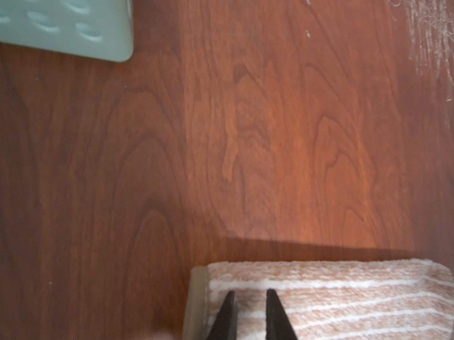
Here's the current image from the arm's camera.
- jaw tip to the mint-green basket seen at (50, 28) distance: 0.14 metres
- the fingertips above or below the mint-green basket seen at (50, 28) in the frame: below
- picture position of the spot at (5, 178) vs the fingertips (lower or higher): higher
